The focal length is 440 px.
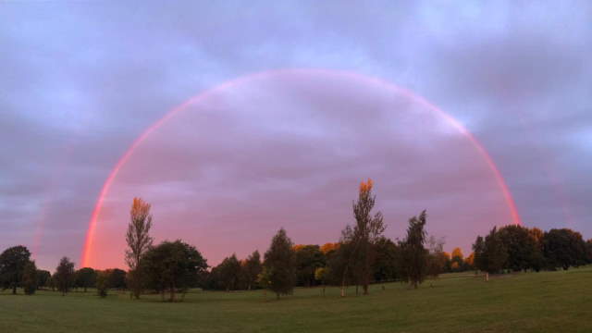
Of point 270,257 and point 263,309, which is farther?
point 270,257

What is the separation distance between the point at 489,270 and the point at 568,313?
198 ft

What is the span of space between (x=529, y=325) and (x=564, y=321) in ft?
5.64

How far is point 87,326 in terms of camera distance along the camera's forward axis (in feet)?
102

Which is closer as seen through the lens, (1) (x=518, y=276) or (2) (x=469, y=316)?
(2) (x=469, y=316)

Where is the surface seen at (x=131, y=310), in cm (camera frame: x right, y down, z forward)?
(-1917, 1679, 5116)

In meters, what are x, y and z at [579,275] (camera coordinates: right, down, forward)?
(33.11, 12.69, 51.19)

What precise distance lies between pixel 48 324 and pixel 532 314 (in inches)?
1264

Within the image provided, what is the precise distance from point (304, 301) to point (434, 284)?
28.8 metres

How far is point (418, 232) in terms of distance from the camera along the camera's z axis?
249 feet

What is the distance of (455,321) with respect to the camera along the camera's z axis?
2555 cm

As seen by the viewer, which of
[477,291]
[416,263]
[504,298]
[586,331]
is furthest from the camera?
[416,263]

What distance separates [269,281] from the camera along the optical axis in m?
76.2

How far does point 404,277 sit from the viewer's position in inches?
3022

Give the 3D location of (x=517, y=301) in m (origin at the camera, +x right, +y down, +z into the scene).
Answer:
(16.67, 10.12, 32.97)

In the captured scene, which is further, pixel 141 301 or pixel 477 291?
pixel 141 301

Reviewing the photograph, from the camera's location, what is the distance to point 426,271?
74.8 metres

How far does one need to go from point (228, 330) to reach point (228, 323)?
5683 mm

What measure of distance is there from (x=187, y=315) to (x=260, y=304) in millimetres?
18862

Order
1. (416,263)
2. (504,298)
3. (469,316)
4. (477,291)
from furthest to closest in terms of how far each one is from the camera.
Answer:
(416,263)
(477,291)
(504,298)
(469,316)

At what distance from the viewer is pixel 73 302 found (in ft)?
210

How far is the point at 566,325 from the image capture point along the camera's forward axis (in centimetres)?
2036

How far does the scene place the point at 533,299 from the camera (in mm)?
32719
